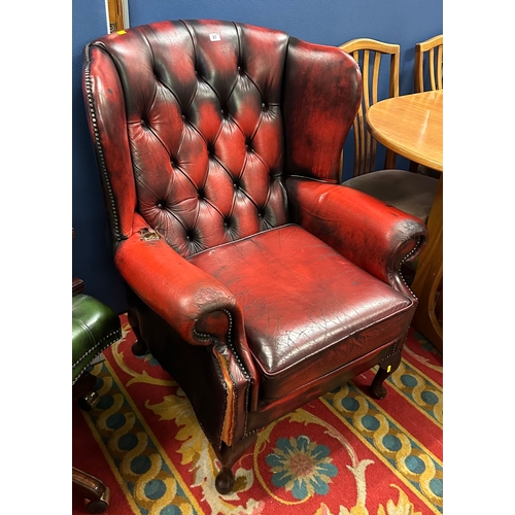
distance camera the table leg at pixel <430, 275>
2.28 m
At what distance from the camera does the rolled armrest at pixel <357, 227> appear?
1.97 m
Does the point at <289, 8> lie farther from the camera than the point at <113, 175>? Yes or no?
Yes
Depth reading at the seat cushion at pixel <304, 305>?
1.80 m
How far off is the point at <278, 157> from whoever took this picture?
2.14 m
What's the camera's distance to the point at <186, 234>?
2.02 m
